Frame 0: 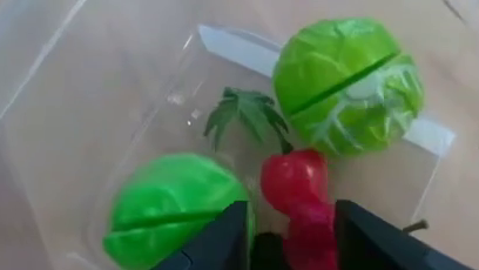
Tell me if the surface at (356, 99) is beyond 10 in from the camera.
No
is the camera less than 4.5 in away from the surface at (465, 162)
No
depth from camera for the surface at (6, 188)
About 7.0 in
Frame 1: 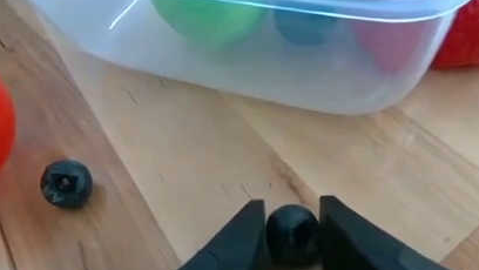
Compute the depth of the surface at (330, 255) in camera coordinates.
About 3.5 in
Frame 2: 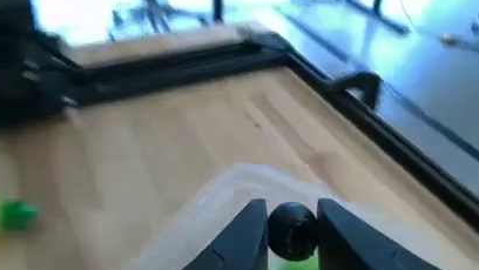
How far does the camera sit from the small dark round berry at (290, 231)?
About 3.8 in
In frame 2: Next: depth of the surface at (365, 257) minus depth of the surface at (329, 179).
About -13.2 in
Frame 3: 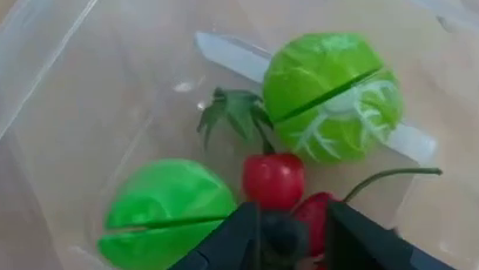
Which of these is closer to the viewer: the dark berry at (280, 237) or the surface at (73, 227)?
The dark berry at (280, 237)
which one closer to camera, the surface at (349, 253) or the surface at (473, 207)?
The surface at (349, 253)
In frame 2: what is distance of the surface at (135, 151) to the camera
About 16.8 in
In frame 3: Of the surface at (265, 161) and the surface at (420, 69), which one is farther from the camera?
The surface at (420, 69)
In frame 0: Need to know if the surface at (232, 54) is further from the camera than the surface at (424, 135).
Yes
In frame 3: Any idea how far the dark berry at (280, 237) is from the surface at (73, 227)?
About 4.3 in
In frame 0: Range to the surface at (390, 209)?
About 5.9 in
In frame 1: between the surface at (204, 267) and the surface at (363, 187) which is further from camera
The surface at (363, 187)
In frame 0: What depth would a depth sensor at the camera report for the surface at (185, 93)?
About 7.0 in
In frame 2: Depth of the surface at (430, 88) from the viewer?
About 90.5 in
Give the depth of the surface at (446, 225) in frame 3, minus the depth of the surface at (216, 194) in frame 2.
-9.0 in
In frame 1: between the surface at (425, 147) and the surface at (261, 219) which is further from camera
The surface at (425, 147)
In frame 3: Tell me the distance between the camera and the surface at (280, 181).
About 5.5 in
